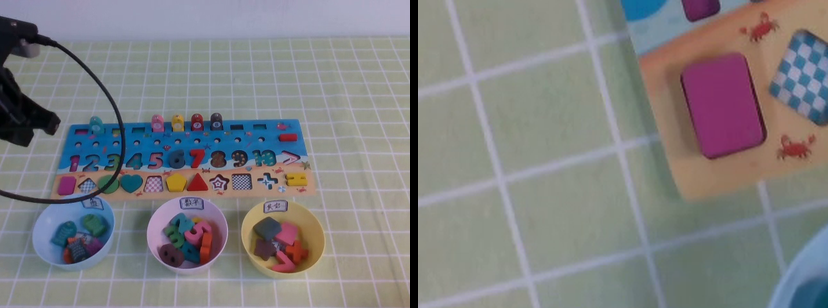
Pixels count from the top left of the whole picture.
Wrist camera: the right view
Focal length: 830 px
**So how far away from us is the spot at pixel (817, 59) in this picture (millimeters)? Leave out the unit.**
300

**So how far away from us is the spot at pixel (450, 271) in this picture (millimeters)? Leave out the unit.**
322

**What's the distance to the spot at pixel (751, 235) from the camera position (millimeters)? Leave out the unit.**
308

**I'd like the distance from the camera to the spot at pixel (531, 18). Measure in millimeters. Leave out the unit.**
320

